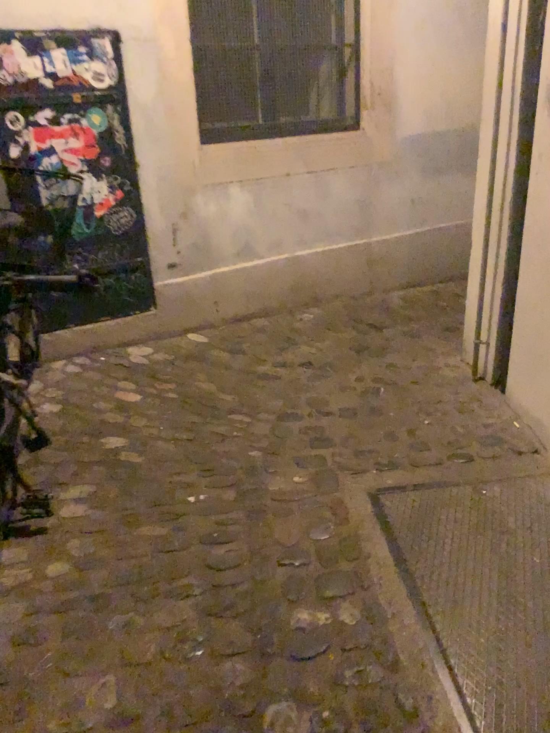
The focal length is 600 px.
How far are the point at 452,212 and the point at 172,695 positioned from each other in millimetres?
3569

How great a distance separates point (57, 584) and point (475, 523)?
3.98 ft

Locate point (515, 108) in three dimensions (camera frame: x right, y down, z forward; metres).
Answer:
(0.84, -0.87, 2.11)

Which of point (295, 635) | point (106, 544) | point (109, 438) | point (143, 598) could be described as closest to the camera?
point (295, 635)

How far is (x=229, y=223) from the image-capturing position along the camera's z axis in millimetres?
3217

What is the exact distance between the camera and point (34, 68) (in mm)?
2492

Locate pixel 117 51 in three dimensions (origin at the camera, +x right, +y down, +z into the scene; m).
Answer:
(-0.69, -1.35, 2.66)

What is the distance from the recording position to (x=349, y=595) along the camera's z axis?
63.0 inches

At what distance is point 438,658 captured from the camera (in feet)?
4.63

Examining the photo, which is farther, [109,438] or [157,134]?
[157,134]

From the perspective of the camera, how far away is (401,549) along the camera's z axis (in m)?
1.73

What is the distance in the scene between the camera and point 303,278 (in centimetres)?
357

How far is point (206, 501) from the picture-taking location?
199cm

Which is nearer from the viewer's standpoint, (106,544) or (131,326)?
(106,544)

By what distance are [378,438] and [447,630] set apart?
0.86m

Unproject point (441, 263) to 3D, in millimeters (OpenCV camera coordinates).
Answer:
(1160, -659, 4184)

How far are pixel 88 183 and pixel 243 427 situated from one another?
134 centimetres

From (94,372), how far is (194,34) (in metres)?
1.70

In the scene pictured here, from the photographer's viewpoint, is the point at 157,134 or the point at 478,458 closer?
the point at 478,458

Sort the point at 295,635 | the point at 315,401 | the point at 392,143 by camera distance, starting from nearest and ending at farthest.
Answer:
the point at 295,635 < the point at 315,401 < the point at 392,143

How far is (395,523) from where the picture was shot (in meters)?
1.83

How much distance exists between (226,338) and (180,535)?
4.87ft

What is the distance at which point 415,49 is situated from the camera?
11.6 feet
